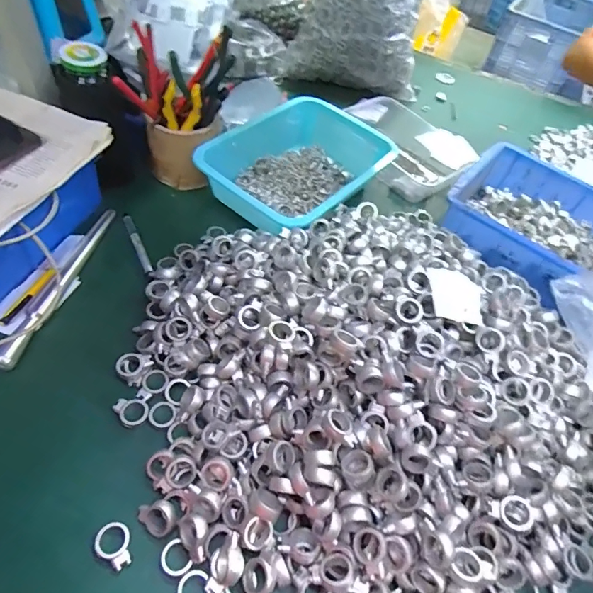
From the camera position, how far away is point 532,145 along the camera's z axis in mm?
829

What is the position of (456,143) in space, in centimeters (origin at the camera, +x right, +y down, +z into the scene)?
(29.7, -28.4, 79.5)

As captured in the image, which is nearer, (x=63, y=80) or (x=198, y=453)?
(x=198, y=453)

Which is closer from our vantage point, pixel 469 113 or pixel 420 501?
pixel 420 501

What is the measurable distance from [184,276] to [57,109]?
24.0cm

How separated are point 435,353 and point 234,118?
0.523 metres

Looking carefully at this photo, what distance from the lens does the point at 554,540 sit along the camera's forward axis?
382 millimetres

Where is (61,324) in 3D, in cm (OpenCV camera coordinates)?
(-26.1, 3.1, 47.6)

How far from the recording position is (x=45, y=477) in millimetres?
381

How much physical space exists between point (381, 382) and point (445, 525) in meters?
0.122

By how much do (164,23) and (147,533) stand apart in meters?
0.602

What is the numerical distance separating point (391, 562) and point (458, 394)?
0.151 meters

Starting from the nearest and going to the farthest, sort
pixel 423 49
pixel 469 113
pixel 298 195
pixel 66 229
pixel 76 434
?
pixel 76 434 → pixel 66 229 → pixel 298 195 → pixel 469 113 → pixel 423 49

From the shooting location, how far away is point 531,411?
414 millimetres

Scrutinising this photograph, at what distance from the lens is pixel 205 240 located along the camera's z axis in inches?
22.17

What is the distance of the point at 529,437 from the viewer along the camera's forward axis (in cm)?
37.8

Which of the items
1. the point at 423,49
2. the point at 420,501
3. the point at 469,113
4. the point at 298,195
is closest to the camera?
the point at 420,501

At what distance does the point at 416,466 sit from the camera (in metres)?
0.376

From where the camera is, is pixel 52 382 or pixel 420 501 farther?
pixel 52 382

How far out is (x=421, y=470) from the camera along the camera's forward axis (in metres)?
0.375

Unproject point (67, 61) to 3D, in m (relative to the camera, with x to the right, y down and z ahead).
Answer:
(-0.247, -0.253, 0.459)

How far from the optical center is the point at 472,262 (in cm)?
51.6

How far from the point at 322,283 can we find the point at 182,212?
28.8 cm
